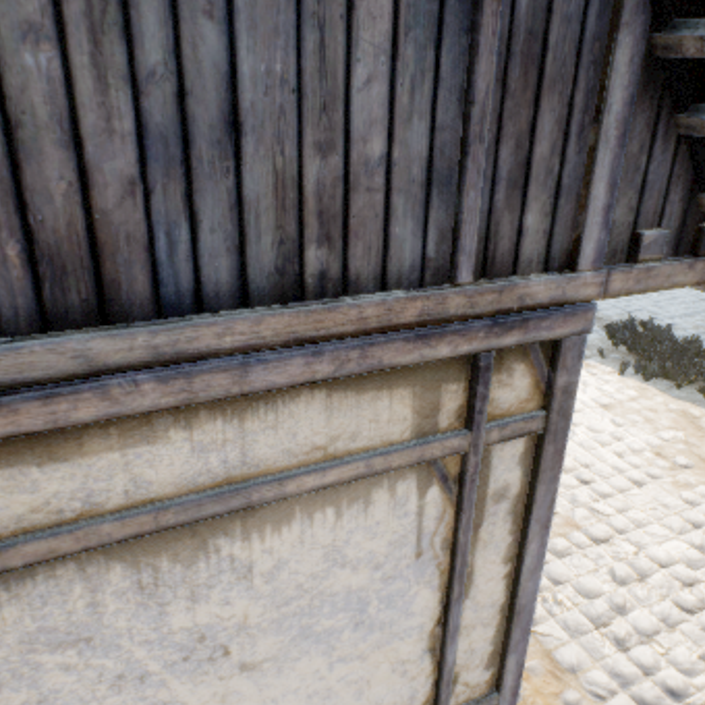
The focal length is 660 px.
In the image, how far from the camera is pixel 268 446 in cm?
235

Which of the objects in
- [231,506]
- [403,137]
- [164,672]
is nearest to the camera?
[403,137]

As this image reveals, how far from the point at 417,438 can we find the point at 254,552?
0.76 m

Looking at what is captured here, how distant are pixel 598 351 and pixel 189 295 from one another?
8.63 m

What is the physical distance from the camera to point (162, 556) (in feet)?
7.66

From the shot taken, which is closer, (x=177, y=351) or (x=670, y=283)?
(x=177, y=351)

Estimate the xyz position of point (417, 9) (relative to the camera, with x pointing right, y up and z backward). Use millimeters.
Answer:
(204, 1018, -2019)

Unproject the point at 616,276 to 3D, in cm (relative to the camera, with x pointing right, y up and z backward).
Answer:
(113, 31, -274)

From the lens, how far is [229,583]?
250cm

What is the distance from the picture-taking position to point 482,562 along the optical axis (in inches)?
123

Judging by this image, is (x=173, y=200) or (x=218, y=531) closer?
(x=173, y=200)

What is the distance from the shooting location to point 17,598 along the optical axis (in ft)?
7.09

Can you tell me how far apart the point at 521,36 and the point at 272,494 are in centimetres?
177

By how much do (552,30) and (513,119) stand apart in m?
0.31

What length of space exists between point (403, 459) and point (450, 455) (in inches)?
9.1

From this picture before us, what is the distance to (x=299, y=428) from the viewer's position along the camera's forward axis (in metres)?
2.37

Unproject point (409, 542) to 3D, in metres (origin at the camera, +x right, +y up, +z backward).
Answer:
(0.26, -0.83, -2.84)

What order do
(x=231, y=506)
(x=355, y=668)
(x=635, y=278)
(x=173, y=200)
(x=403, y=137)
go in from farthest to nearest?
(x=355, y=668) → (x=635, y=278) → (x=231, y=506) → (x=403, y=137) → (x=173, y=200)

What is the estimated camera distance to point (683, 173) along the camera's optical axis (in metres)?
2.74

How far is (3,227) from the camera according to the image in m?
1.79

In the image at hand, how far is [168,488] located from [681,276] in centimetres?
235

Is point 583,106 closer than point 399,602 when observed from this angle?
Yes

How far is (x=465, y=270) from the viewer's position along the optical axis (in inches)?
94.7
